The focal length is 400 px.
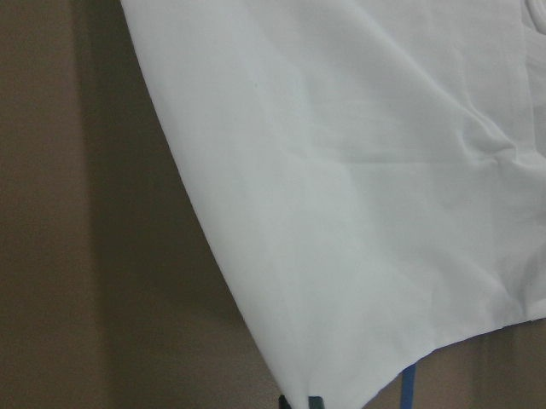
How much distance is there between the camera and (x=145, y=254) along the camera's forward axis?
0.21 m

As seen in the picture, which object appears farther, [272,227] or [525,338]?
[525,338]

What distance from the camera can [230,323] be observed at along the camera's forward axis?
22.1cm

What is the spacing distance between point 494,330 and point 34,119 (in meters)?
0.32

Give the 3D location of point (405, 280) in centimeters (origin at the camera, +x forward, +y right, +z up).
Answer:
(26.1, 8.7, -4.9)

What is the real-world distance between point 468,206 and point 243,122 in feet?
0.60

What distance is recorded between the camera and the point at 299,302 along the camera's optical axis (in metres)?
0.20

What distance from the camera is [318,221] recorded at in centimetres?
22.8

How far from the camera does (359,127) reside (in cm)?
25.3

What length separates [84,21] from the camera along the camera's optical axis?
0.20 metres

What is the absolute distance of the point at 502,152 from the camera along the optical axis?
0.977 feet

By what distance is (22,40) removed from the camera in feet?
0.62

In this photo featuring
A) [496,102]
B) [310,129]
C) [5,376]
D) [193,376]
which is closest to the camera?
[5,376]

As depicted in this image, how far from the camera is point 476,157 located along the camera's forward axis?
0.949 ft

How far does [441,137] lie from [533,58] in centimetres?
12.3

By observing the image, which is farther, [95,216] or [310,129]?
[310,129]

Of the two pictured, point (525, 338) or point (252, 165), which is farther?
point (525, 338)

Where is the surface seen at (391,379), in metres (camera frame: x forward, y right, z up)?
(0.241, 0.071, -0.105)

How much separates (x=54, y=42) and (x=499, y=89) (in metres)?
0.30

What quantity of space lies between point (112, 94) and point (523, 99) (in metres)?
0.30

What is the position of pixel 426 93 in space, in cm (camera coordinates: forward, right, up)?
(27.1, 10.5, 7.8)

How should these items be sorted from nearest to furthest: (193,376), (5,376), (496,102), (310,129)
(5,376) < (193,376) < (310,129) < (496,102)

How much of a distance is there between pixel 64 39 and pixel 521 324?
1.179 feet
